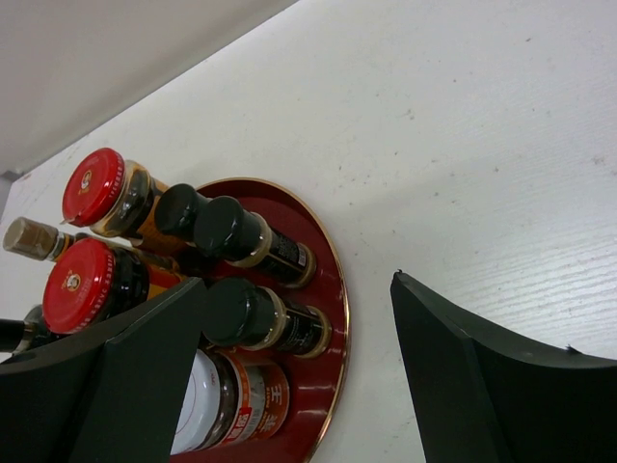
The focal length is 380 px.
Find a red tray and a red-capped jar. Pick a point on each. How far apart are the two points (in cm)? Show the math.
Red tray: at (315, 380), depth ≈ 28.6 cm
Red-capped jar: at (112, 195), depth ≈ 27.6 cm
Difference across the image ≈ 20.4 cm
Depth difference = 28.6 - 27.6 = 1.0 cm
Total distance = sqrt(difference across the image^2 + depth difference^2) = sqrt(20.4^2 + 1.0^2) = 20.4 cm
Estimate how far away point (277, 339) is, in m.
0.24
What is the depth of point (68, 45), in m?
0.54
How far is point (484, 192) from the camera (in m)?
0.28
